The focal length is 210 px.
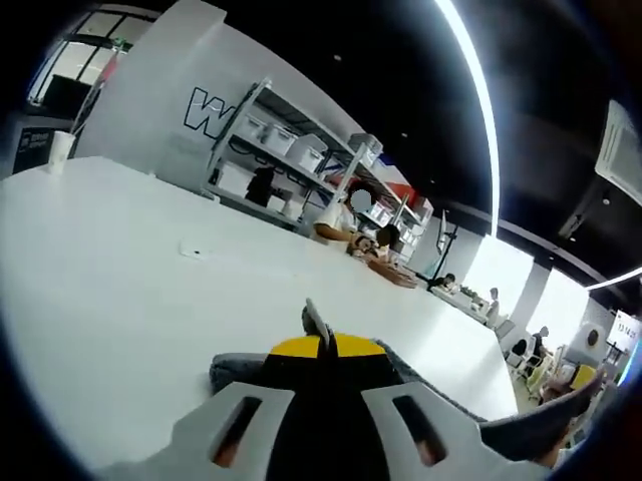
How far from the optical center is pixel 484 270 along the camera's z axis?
4.508 meters

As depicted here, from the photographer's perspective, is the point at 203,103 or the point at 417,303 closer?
the point at 417,303

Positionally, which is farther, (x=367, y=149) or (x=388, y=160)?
(x=388, y=160)

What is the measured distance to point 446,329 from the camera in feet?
2.099

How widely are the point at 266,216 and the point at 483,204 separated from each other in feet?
14.450

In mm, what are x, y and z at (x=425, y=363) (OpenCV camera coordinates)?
(187, 229, 309)

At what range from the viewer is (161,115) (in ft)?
4.900

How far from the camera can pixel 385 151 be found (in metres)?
3.803

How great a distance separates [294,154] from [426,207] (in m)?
3.877

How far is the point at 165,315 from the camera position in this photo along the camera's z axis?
0.492 ft

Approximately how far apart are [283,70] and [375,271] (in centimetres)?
270.3

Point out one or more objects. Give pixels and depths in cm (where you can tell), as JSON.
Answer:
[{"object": "grey towel", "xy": [235, 370], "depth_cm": 11.8}, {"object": "white bench", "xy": [120, 271]}]

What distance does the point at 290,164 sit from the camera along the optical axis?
6.827 ft

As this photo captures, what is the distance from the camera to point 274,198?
2.489 metres

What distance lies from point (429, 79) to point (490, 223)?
14.964 feet

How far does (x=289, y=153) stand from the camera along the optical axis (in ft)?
7.261

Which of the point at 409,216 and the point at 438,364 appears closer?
the point at 438,364

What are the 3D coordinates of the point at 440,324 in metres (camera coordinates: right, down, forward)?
(0.445, 0.324, 0.673)
